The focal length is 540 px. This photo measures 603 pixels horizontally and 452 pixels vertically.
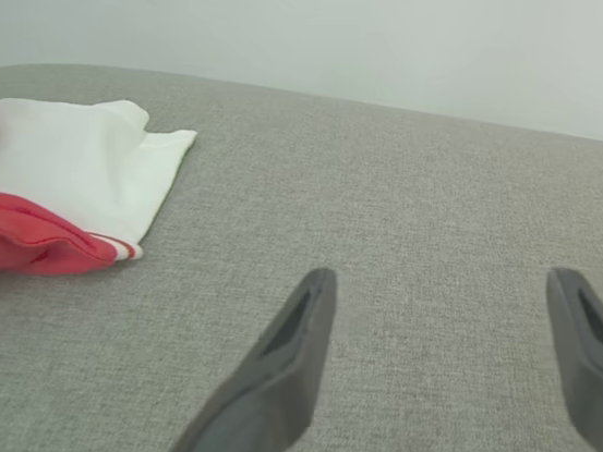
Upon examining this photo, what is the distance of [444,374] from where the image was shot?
20.1 centimetres

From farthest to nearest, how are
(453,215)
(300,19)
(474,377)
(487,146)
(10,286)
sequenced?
(300,19) > (487,146) > (453,215) > (10,286) > (474,377)

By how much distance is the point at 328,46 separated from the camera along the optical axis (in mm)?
570

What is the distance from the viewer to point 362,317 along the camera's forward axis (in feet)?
0.735

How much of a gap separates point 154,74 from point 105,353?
29.6 centimetres

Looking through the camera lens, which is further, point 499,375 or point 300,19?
point 300,19

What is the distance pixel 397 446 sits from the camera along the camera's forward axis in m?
0.181

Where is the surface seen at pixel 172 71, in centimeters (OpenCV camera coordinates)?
(-13.5, -16.8, 62.3)

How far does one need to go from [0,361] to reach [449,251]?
18.4 cm

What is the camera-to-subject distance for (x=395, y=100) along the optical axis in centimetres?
58.8

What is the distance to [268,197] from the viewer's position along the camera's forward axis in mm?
293

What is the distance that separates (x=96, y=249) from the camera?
9.14 inches

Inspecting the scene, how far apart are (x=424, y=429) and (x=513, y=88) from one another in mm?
469

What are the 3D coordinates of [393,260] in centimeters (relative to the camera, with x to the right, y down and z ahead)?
(4.3, 1.7, 25.1)

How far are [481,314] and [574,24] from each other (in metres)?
0.424

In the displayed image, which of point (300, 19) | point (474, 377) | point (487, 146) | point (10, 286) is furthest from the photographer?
point (300, 19)

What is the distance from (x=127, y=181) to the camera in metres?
0.294

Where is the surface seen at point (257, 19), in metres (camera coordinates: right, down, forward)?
(-0.043, -0.213, 0.571)

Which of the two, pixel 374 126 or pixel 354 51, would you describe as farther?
pixel 354 51

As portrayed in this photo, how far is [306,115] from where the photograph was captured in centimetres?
39.1

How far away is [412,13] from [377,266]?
37.9cm

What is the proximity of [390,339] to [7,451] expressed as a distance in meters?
0.131

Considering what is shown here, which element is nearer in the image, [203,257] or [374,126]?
[203,257]
